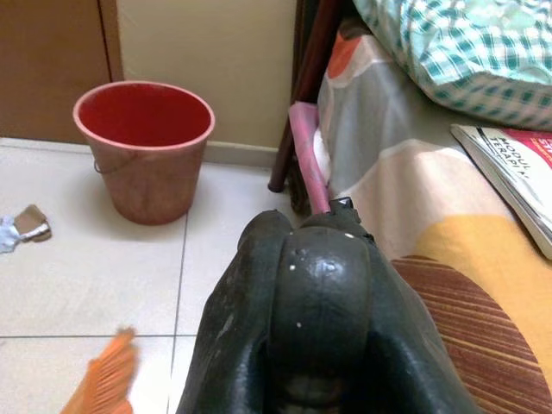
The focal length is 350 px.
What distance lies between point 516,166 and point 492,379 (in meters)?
0.253

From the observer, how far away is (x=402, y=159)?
1.526 ft

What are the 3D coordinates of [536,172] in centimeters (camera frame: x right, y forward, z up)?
(30.9, 42.5, 3.3)

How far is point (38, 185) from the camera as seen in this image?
95.2 cm

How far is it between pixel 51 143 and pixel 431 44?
1.071 meters

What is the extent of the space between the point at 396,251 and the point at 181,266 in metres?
0.591

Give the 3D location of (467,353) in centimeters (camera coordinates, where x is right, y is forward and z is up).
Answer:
(17.2, 32.2, -13.9)

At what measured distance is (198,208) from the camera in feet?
3.315

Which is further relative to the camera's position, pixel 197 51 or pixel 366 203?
pixel 197 51

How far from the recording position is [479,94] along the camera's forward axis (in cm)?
42.3

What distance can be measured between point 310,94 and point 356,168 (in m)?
0.360

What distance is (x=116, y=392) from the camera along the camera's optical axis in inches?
26.23

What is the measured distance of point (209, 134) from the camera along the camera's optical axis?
82.3 cm

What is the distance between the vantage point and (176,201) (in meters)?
0.915

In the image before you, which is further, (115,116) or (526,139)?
(115,116)

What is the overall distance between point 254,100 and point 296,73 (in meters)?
0.151

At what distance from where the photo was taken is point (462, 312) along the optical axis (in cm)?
33.8

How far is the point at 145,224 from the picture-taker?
93.8cm

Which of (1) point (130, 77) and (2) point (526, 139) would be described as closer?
(2) point (526, 139)

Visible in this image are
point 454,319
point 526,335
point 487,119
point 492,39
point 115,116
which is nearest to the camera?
point 526,335

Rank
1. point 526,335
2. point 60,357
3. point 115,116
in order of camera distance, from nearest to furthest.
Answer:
point 526,335, point 60,357, point 115,116

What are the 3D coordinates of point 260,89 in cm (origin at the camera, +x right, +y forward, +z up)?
(-4.9, 98.0, 30.7)

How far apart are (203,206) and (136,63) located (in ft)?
1.357
